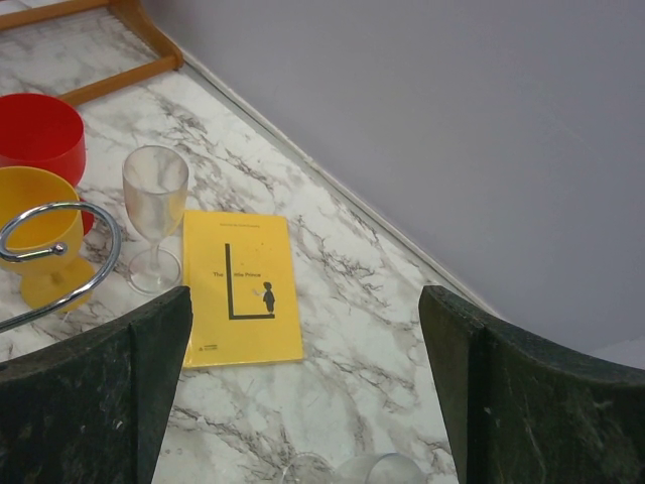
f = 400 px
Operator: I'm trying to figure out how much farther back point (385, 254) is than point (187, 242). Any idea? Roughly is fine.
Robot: About 13 centimeters.
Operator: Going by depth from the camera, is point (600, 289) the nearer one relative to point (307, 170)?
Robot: Yes.
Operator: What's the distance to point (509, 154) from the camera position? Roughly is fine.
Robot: The depth is 52 centimeters.
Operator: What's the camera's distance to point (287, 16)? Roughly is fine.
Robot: It's 57 centimeters away.
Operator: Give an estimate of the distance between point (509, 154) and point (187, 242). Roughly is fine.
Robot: Looks like 44 centimeters.
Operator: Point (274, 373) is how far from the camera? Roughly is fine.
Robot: Its depth is about 50 centimeters.
